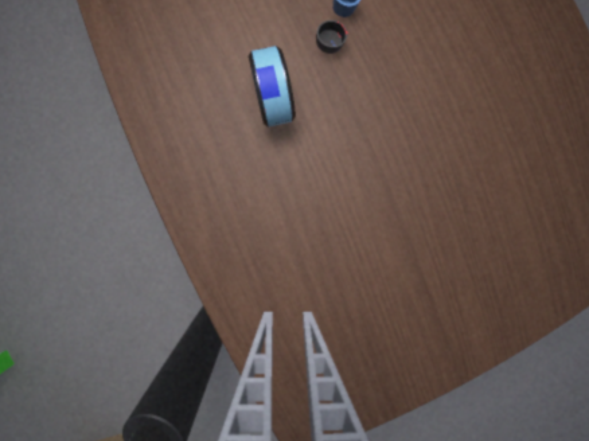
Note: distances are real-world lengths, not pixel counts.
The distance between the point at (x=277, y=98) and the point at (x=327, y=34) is 14 cm.
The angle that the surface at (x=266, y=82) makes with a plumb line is 81 deg.
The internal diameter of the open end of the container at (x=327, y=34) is 3 cm.
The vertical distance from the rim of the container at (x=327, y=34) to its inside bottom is 2 cm.
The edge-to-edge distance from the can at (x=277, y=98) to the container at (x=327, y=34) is 5 cm.
